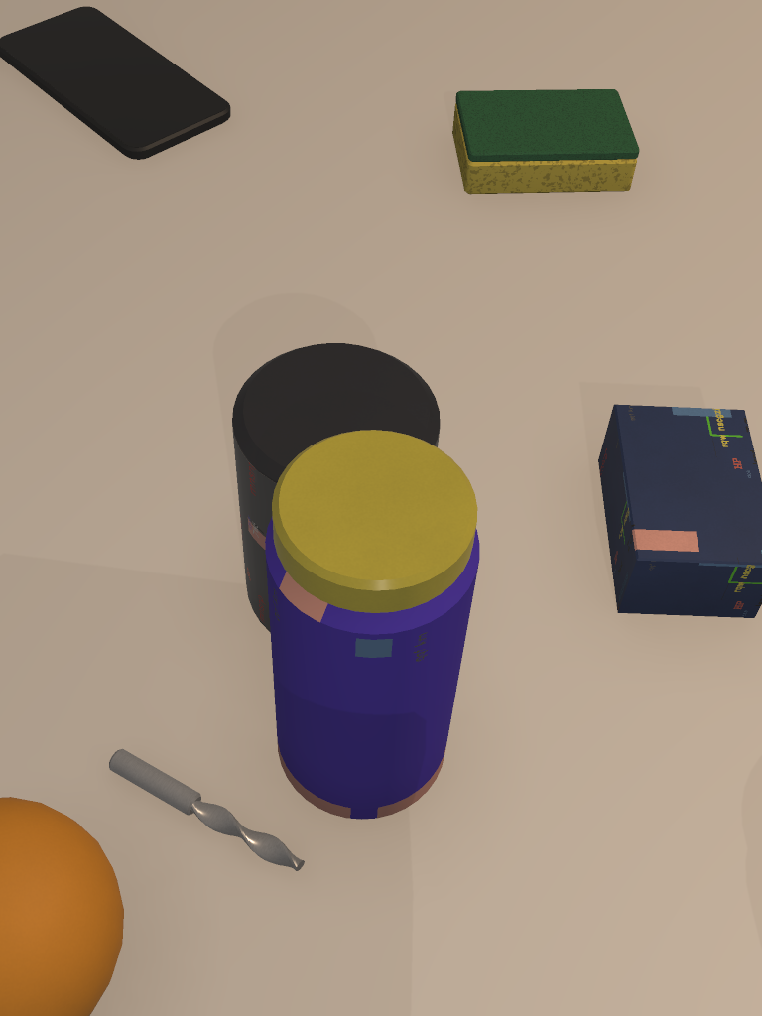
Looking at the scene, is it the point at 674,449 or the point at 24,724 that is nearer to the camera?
the point at 24,724

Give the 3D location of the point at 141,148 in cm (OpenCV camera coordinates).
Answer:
(-13.8, -20.8, 67.9)

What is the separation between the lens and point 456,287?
62.5 centimetres

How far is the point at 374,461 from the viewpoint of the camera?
34.7cm

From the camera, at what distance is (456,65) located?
76.1 cm

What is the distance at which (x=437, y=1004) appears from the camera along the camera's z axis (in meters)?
0.397

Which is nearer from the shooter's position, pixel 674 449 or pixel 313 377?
pixel 313 377

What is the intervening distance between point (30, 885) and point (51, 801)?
3.72 inches

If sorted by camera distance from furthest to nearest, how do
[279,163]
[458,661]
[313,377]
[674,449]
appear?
[279,163] > [674,449] > [313,377] > [458,661]

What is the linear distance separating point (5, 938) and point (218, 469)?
250mm

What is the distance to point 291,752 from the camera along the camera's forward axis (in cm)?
41.7

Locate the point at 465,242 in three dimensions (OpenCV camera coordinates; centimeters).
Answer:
(4.7, -14.6, 64.9)

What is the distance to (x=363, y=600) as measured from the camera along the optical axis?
1.064 ft

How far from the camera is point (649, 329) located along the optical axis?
610 mm

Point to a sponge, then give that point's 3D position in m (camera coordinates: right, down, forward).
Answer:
(544, 141), at (0.092, -0.206, 0.662)

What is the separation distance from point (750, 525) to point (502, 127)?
11.95 inches

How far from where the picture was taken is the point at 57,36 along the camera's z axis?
749 mm

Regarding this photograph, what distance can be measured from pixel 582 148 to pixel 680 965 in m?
0.440
